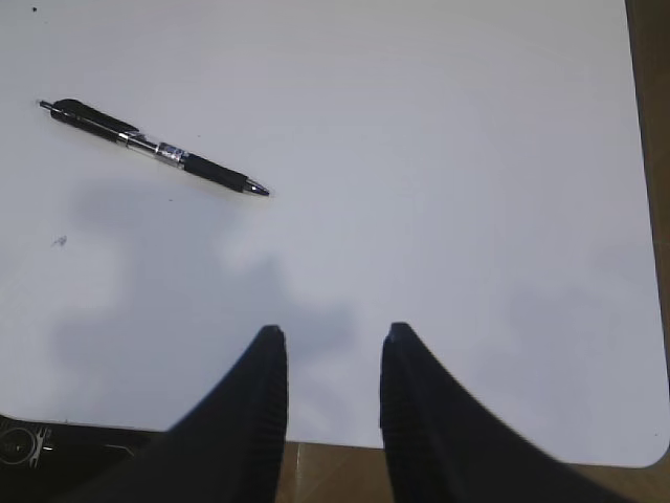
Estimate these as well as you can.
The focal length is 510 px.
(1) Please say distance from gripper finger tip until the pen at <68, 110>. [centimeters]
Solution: Approx. 26.7 cm.
